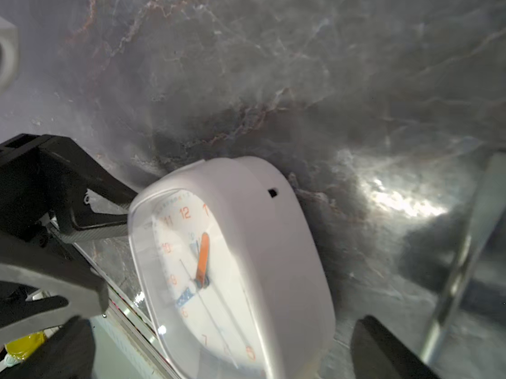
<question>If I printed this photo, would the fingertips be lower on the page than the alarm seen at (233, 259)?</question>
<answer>yes</answer>
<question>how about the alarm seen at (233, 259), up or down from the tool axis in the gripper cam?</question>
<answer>up</answer>
